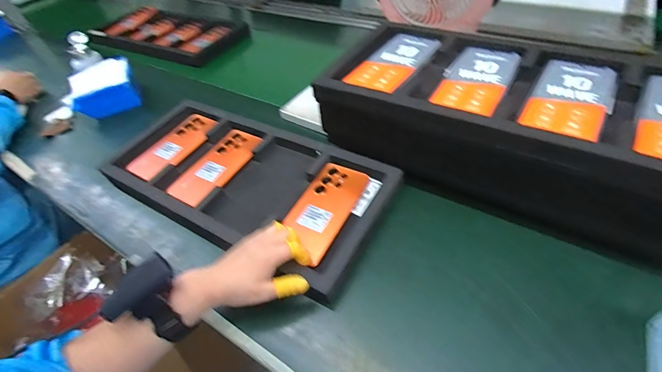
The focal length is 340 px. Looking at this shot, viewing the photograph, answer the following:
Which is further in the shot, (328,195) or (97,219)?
(97,219)

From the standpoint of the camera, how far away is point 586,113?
380 mm

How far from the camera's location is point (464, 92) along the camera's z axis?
0.433m

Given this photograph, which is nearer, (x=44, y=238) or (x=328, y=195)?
(x=328, y=195)

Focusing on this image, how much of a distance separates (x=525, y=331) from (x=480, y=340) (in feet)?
0.156

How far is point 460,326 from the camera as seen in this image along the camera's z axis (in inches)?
14.90

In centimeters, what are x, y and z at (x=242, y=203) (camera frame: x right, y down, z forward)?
(-13.5, 2.6, 51.2)

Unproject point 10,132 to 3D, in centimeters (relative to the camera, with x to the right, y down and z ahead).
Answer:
(-70.0, -11.8, 73.4)

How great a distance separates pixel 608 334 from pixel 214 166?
564 millimetres

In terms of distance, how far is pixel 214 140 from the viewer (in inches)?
24.57

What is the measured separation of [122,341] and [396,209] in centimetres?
35.9

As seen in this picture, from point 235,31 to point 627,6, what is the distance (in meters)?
0.993

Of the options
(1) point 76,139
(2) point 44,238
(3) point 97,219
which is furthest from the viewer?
(2) point 44,238

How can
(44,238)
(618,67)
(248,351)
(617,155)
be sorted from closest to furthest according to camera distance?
(617,155) < (248,351) < (618,67) < (44,238)

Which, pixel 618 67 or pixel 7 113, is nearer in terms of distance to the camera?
pixel 618 67

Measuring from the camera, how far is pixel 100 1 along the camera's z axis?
1474 mm

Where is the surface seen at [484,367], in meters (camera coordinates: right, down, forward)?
(0.158, 0.188, 0.347)

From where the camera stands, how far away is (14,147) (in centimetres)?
71.4

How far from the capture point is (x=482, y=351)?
14.06 inches

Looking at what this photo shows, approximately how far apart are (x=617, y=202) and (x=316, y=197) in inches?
14.02

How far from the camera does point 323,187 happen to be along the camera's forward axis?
51.0 centimetres

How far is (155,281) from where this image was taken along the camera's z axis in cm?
33.7

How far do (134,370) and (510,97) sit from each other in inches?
22.13
